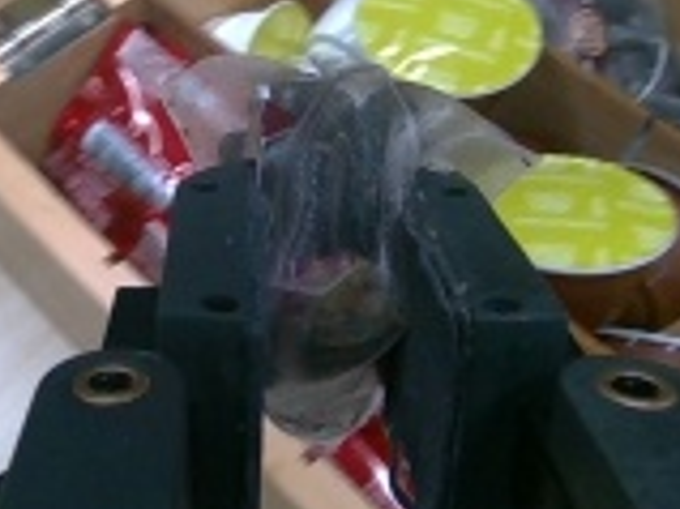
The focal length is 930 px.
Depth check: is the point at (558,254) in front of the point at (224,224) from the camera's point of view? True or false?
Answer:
False.
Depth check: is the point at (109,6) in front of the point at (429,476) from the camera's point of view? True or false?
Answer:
False.
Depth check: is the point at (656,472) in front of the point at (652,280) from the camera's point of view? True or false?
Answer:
True.
